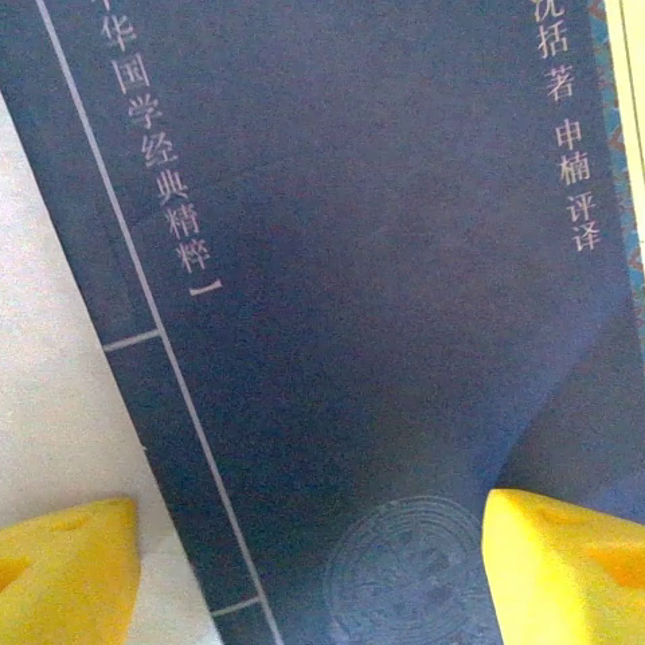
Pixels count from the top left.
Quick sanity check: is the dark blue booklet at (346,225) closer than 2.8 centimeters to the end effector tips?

No.

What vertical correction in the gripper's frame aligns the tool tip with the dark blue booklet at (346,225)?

Up by 5.1 centimeters.

